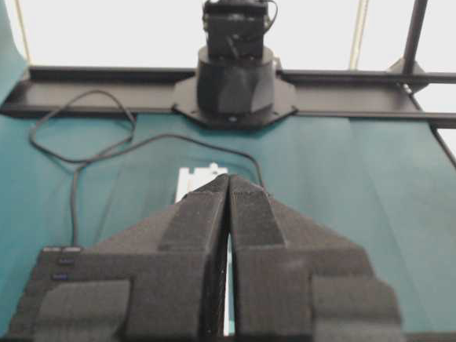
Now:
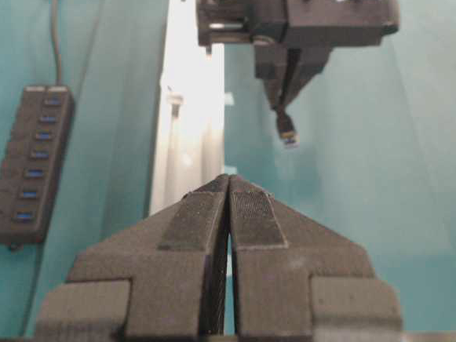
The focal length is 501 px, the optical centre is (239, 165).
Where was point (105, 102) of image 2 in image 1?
hidden
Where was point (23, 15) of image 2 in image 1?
[46, 188]
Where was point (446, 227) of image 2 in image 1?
out of view
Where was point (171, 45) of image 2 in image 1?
hidden
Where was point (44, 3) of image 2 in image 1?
[67, 177]
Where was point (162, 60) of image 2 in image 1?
hidden
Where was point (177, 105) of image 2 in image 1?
hidden
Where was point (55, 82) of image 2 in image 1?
[70, 244]
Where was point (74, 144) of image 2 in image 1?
hidden
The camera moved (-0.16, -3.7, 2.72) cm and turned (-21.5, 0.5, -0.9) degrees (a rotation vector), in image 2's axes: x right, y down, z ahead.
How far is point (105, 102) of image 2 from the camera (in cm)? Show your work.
Same point in image 1: hidden, so can't triangulate
Depth by eye ≈ 50.0 cm
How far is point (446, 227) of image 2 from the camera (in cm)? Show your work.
Same point in image 1: out of view, so can't triangulate
Depth by eye ≈ 43.0 cm
